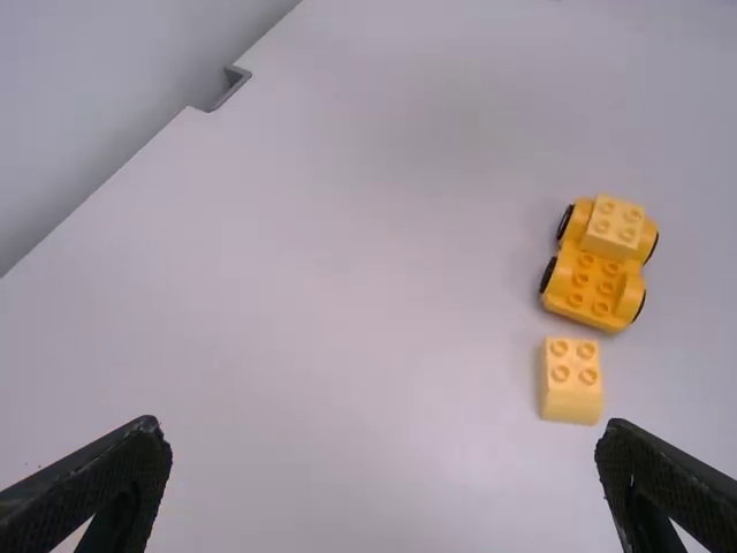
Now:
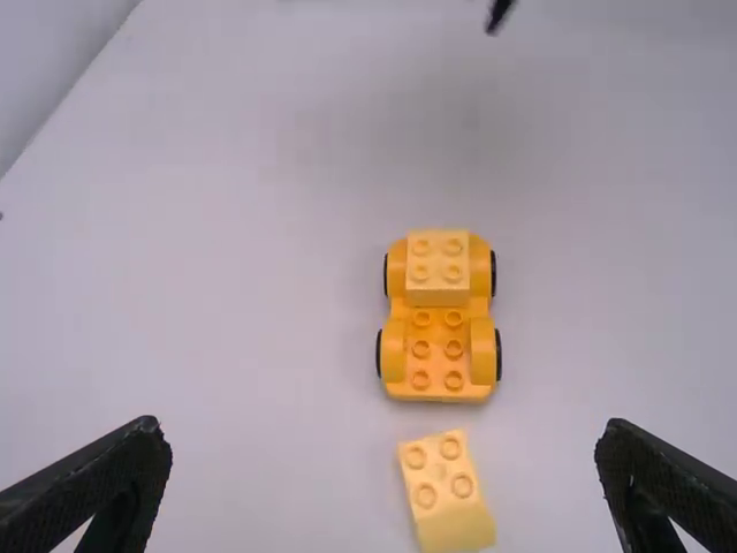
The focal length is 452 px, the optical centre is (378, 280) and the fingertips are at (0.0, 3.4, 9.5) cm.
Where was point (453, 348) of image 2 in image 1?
[606, 288]
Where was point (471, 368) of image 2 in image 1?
[617, 305]
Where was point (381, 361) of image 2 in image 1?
[551, 278]
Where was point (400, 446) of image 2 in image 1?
[548, 338]
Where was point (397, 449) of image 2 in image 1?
[545, 340]
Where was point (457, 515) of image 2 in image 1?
[579, 393]
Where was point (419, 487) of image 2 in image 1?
[557, 367]
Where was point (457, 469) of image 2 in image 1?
[588, 365]
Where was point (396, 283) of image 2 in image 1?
[573, 229]
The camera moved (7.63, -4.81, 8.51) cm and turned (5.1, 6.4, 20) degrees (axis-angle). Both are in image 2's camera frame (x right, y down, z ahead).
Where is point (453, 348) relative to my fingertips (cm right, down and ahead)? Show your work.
Same point in image 1: (606, 288)
Lens distortion: small
Corrected for the turn = (606, 288) rotated by (-5.1, -6.4, -20) degrees = (543, 260)
Parallax in x = 543 - 453 = 90 px
Pixels from centre = 543 - 378 = 165 px
Depth = (focal length * move right - pixels from centre * move ahead) / parallax = (452 * 7.63 - 165 * 8.51) / 90 = (3448.76 - 1404.15) / 90 = 2044.61 / 90 = 22.7 cm
Right of the camera = (x - centre x) * depth / focal length = (453 - 378) * 22.7 / 452 = 3.8 cm
Down from the camera = (y - centre y) * depth / focal length = (348 - 280) * 22.7 / 452 = 3.4 cm
From the fingertips = (right, down, depth) - fingertips = (3.8, 3.4, 22.7) - (0.0, 3.4, 9.5) = (3.8, 0.0, 13.2) cm
Would closing now pinch that exact spot? no
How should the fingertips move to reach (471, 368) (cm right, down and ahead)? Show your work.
Same point in image 1: (617, 305)
Lens distortion: small
Corrected for the turn = (617, 305) rotated by (-5.1, -6.4, -20) degrees = (558, 272)
Parallax in y = 272 - 368 = -96 px
Pixels from centre = 272 - 280 = -8 px
Depth = (focal length * move down - pixels from centre * move ahead) / parallax = (452 * (-4.81) - (-8) * 8.51) / (-96) = (-2174.12 - (-68.08)) / (-96) = -2106.04 / (-96) = 21.9 cm
Right of the camera = (x - centre x) * depth / focal length = (471 - 378) * 21.9 / 452 = 4.5 cm
Down from the camera = (y - centre y) * depth / focal length = (368 - 280) * 21.9 / 452 = 4.3 cm
From the fingertips = (right, down, depth) - fingertips = (4.5, 4.3, 21.9) - (0.0, 3.4, 9.5) = (4.5, 0.9, 12.4) cm
Would closing now pinch that exact spot? no
